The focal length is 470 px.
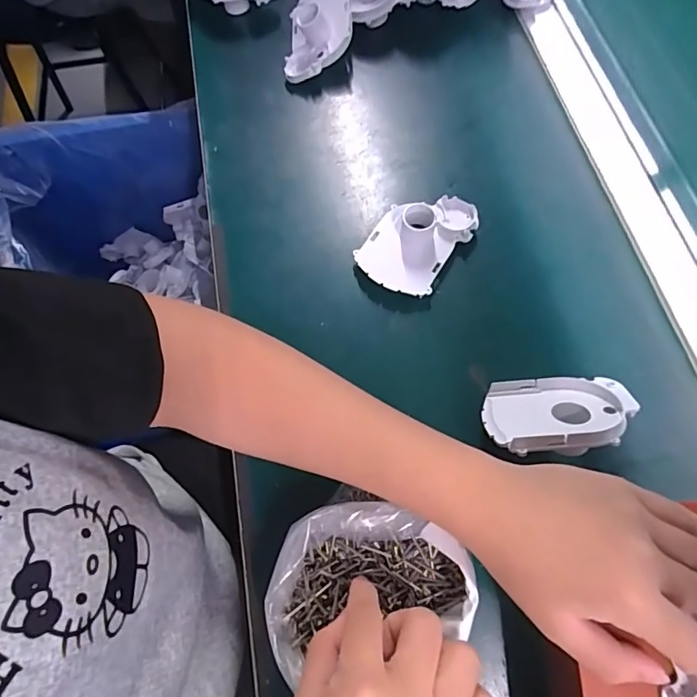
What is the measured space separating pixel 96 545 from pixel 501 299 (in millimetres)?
323

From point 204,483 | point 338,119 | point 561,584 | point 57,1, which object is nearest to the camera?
point 561,584

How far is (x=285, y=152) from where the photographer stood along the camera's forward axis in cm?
44.3

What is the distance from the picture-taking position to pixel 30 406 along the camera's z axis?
21.6 centimetres

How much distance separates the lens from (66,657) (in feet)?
0.63

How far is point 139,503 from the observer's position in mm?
272

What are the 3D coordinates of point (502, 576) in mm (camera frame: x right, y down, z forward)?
(75, 111, 231)

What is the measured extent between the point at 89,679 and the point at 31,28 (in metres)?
1.12

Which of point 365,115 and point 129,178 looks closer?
point 365,115

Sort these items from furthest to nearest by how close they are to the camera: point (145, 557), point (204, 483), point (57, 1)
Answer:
1. point (57, 1)
2. point (204, 483)
3. point (145, 557)

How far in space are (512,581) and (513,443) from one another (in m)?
0.09

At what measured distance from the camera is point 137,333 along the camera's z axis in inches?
9.84

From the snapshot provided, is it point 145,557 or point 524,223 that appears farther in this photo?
point 524,223

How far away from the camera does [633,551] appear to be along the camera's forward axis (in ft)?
0.68

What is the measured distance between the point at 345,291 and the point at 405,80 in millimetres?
242

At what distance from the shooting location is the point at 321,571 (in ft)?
0.90

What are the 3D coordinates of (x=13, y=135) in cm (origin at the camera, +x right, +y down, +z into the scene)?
(-45.0, -28.6, 63.7)

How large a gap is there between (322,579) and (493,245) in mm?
291

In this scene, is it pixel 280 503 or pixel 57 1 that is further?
pixel 57 1

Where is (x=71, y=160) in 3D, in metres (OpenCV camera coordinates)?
(-0.396, -0.269, 0.677)

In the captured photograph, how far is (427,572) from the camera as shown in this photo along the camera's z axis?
10.77 inches

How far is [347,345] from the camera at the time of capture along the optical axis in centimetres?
37.0

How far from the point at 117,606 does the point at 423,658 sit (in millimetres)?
143
